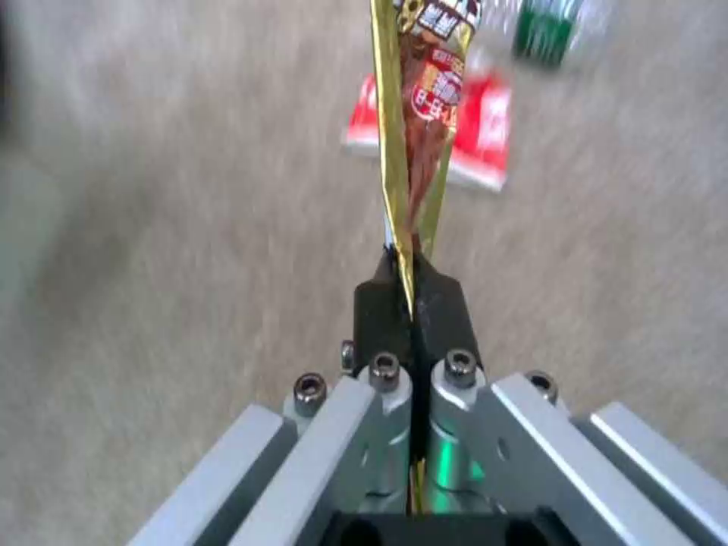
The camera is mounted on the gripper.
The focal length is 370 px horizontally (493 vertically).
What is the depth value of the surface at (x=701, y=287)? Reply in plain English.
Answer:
Seen from the camera, the surface at (x=701, y=287) lies at a depth of 0.310 m.
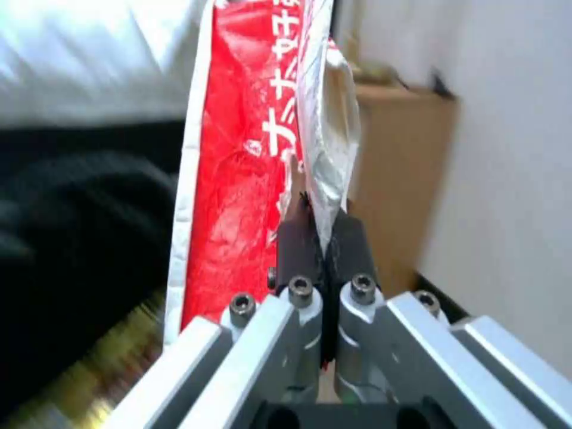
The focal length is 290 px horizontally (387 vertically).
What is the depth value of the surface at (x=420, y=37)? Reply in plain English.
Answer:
Seen from the camera, the surface at (x=420, y=37) lies at a depth of 0.764 m.
